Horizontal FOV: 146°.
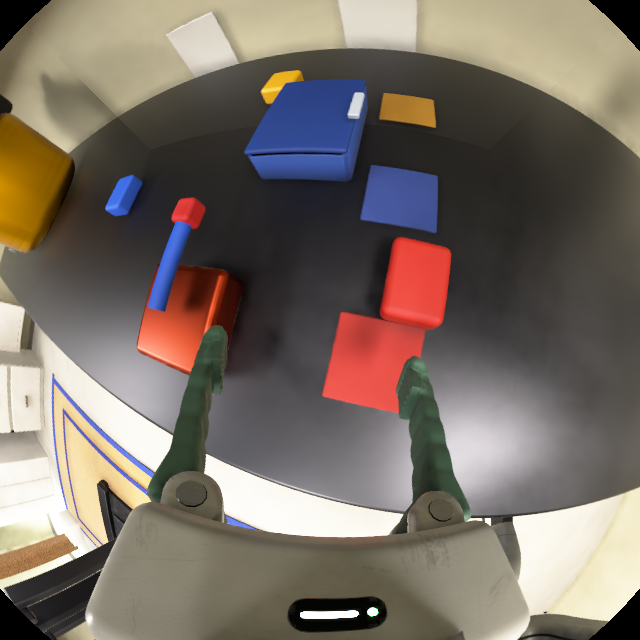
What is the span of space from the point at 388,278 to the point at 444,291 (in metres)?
0.054

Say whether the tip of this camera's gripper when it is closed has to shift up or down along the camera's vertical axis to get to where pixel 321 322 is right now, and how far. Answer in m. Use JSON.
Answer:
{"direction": "up", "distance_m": 0.027}

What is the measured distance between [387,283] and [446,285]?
56 mm

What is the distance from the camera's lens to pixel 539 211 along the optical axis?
23.2cm

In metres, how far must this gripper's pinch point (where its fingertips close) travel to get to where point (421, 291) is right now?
0.115

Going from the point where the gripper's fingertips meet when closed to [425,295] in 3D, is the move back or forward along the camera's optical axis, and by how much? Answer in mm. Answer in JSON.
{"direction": "forward", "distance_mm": 36}

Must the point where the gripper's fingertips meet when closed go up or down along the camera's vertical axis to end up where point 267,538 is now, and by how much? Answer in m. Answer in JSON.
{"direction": "down", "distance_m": 0.018}

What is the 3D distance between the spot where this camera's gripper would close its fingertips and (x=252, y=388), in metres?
0.128

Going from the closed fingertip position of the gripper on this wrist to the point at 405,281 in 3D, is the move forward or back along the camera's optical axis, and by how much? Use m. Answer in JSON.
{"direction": "forward", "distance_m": 0.042}

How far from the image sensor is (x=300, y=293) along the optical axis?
10.82 inches

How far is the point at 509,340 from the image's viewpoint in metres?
0.223

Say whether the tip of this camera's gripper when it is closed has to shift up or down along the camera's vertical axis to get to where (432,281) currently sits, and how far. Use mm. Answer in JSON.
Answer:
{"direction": "up", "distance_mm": 65}

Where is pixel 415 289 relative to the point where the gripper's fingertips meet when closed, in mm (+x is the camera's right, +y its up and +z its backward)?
(88, 57, -39)

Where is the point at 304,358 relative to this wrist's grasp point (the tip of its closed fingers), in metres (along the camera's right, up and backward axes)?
(-0.013, -0.011, -0.089)

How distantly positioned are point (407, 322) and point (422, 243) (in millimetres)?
77

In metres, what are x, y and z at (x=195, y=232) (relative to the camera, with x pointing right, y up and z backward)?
(-0.181, 0.127, -0.320)

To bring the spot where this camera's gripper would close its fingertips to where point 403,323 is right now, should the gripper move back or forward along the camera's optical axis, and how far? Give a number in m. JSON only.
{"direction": "forward", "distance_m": 0.065}

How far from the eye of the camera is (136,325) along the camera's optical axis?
12.53 inches

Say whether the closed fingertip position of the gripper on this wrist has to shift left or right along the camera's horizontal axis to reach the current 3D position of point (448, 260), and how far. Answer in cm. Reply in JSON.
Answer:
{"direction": "right", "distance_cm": 12.4}

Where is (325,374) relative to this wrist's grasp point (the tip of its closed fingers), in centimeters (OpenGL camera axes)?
(0.9, -2.7, -8.2)
